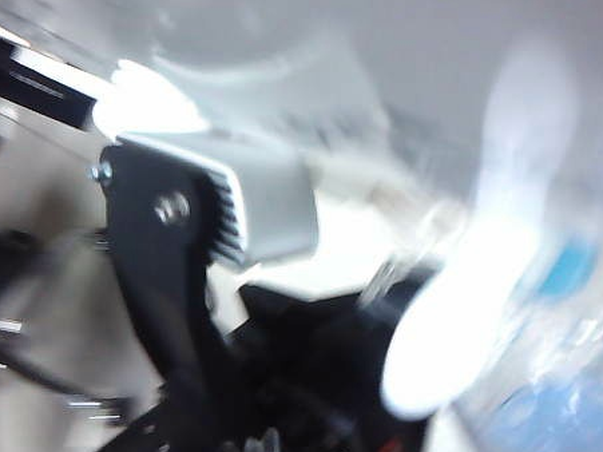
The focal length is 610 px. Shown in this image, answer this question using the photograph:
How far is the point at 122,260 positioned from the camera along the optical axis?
0.495ft

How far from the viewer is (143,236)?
5.52 inches

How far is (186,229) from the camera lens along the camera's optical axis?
0.414 ft

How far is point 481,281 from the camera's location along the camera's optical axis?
0.420 ft

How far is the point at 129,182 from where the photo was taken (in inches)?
5.67

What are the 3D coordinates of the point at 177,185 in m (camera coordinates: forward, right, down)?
(0.128, -0.026, -0.009)

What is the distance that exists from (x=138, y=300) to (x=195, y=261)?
0.03 meters

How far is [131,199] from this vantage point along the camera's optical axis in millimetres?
144

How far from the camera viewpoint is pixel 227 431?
0.15 metres

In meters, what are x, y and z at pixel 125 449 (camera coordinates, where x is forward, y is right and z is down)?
(0.167, -0.048, 0.061)

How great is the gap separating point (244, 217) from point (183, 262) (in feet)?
0.05

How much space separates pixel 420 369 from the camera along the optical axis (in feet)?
0.42

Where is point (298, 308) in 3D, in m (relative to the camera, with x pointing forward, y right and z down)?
(0.194, -0.001, 0.026)

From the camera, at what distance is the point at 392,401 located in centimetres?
13.1
